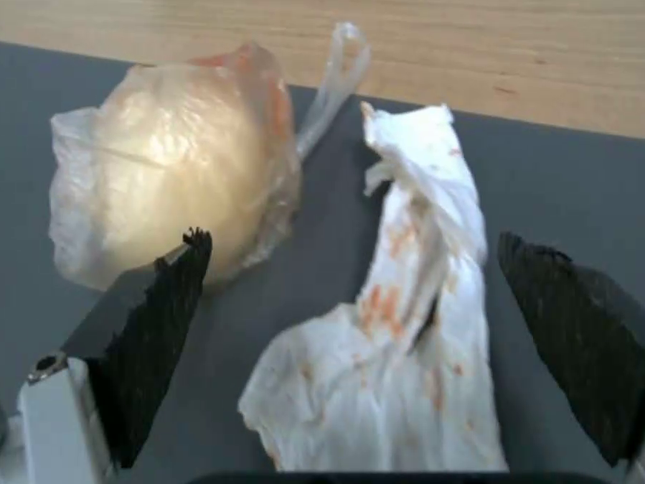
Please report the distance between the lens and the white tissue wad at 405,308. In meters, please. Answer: Around 0.110 m.
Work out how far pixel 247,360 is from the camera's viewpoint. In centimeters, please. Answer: Around 12.6 cm.
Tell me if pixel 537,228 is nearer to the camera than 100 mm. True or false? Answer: False.
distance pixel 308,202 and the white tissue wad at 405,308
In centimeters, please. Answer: Around 6.5 cm.
